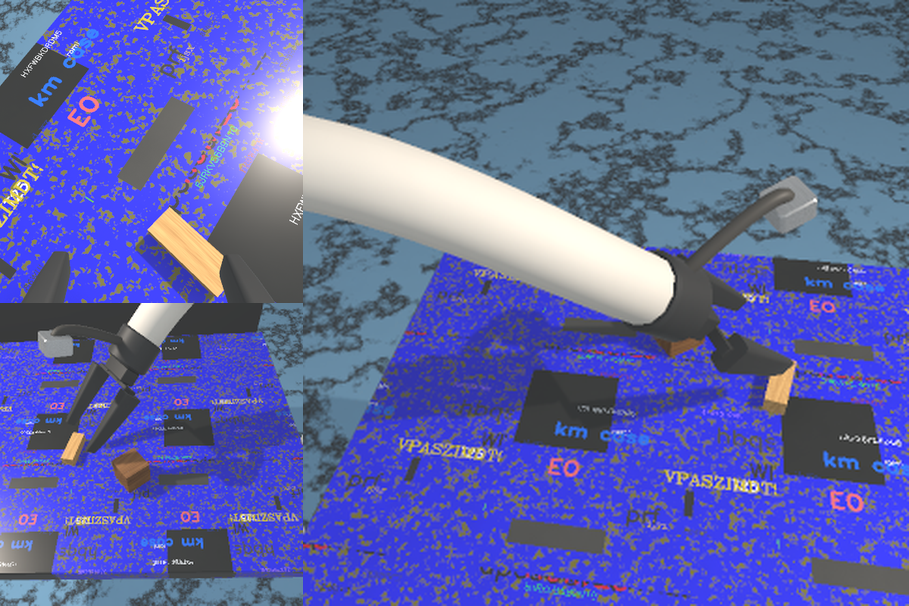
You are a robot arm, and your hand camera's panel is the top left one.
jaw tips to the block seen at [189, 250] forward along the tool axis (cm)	3.6
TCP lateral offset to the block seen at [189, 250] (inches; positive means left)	-1.3
